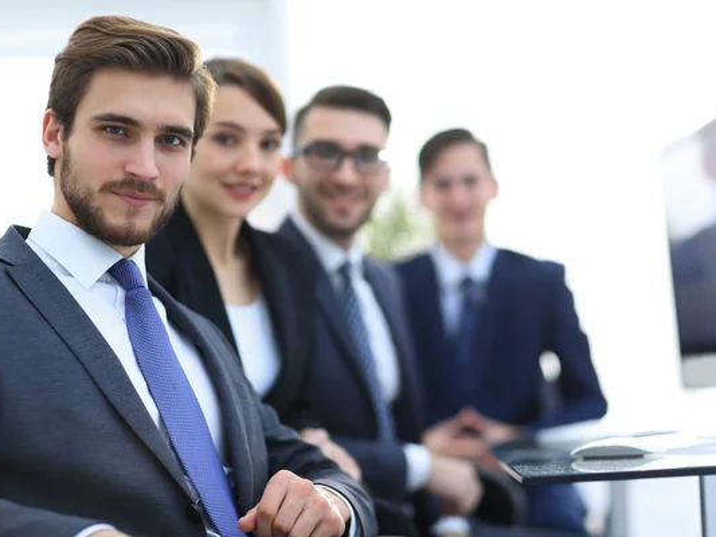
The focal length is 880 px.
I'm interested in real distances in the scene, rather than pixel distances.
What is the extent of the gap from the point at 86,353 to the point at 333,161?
5.57 feet

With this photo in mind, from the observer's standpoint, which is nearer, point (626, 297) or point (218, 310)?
point (218, 310)

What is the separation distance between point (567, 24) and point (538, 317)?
3.13 meters

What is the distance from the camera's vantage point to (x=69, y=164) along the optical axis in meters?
1.56

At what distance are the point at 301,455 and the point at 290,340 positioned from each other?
1.79ft

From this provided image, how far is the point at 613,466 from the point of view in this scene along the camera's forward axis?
5.29 feet

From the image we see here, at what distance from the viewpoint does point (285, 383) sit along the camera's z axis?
2.28 metres

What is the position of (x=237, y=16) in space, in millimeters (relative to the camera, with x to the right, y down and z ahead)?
(-620, -1292, 4509)

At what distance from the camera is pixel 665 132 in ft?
16.4

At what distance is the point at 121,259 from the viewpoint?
1.58 m

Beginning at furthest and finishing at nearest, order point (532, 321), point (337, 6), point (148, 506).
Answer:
point (337, 6) > point (532, 321) > point (148, 506)

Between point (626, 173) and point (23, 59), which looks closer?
point (23, 59)

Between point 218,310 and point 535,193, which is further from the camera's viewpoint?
point 535,193

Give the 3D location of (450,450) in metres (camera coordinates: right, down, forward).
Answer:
(0.32, 0.63, 3.02)

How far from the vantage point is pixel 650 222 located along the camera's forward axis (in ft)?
18.2

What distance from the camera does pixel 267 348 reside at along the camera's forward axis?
2352 mm

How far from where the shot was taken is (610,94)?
572 centimetres

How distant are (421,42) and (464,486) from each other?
4.35 metres

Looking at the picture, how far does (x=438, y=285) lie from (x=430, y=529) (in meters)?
0.98

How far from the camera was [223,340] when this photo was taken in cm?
190

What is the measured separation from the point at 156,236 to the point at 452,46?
15.3 ft

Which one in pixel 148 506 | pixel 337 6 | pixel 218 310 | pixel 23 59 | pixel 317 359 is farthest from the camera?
pixel 337 6

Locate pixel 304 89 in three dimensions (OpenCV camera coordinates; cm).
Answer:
(-28, -93, 453)
